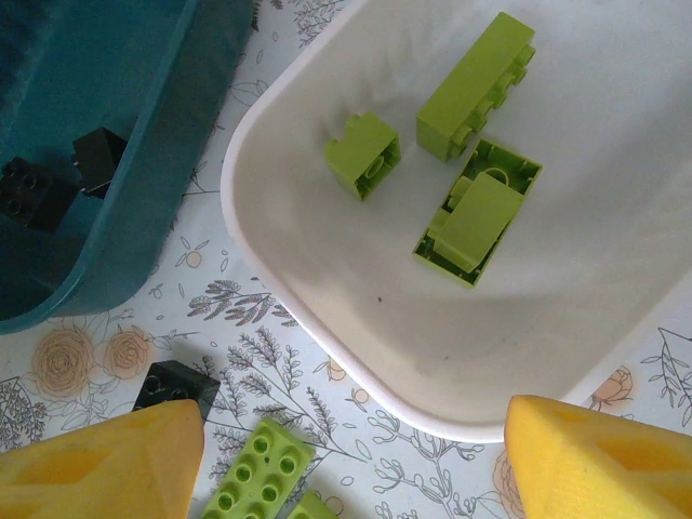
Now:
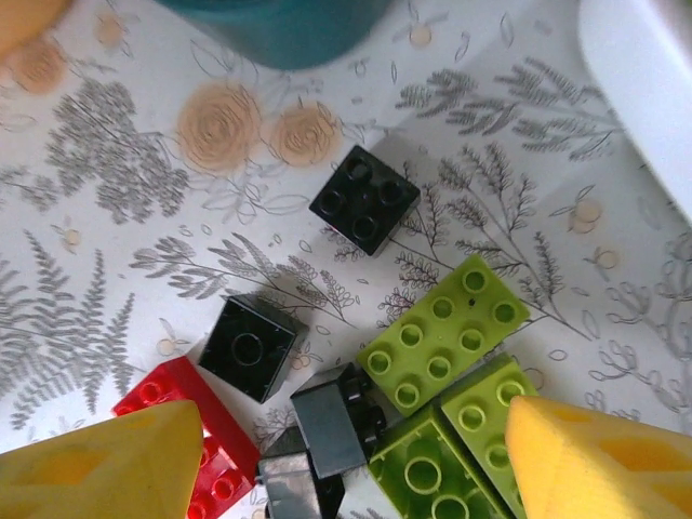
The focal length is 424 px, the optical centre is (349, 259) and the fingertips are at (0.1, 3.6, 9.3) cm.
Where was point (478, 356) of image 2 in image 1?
[280, 503]
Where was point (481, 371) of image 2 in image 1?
[292, 510]
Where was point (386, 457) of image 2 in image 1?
out of view
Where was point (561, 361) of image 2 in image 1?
[351, 485]
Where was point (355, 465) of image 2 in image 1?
out of view
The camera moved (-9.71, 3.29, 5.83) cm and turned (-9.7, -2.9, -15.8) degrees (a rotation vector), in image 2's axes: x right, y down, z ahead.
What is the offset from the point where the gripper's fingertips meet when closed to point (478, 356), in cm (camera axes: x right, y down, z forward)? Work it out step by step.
In image 1: (280, 503)
Lens distortion: small
Without the rotation = (280, 503) rotated by (9.7, 2.9, 15.8) degrees = (257, 392)
Parallax in x = 257 − 478 = -221 px
Pixels from centre = 257 − 349 = -92 px
Depth = (focal length × move right − pixels from centre × move ahead) ÷ parallax = (424 × (-9.71) − (-92) × 5.83) ÷ (-221) = (-4117.04 − (-536.36)) ÷ (-221) = -3580.68 ÷ (-221) = 16.2 cm
Right of the camera = (x − centre x) × depth ÷ focal length = (478 − 349) × 16.2 ÷ 424 = 4.9 cm
Down from the camera = (y − centre y) × depth ÷ focal length = (356 − 259) × 16.2 ÷ 424 = 3.7 cm
Offset = (right, down, depth) − fingertips = (4.9, 3.7, 16.2) − (0.1, 3.6, 9.3) = (4.8, 0.1, 6.9) cm
Between the fingers? no
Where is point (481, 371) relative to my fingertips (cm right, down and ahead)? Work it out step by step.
In image 1: (292, 510)
Lens distortion: small
Without the rotation = (292, 510) rotated by (9.7, 2.9, 15.8) degrees = (266, 401)
Parallax in x = 266 − 481 = -215 px
Pixels from centre = 266 − 349 = -83 px
Depth = (focal length × move right − pixels from centre × move ahead) ÷ parallax = (424 × (-9.71) − (-83) × 5.83) ÷ (-215) = (-4117.04 − (-483.89)) ÷ (-215) = -3633.15 ÷ (-215) = 16.9 cm
Right of the camera = (x − centre x) × depth ÷ focal length = (481 − 349) × 16.9 ÷ 424 = 5.3 cm
Down from the camera = (y − centre y) × depth ÷ focal length = (371 − 259) × 16.9 ÷ 424 = 4.5 cm
Offset = (right, down, depth) − fingertips = (5.3, 4.5, 16.9) − (0.1, 3.6, 9.3) = (5.2, 0.9, 7.6) cm
Between the fingers? no
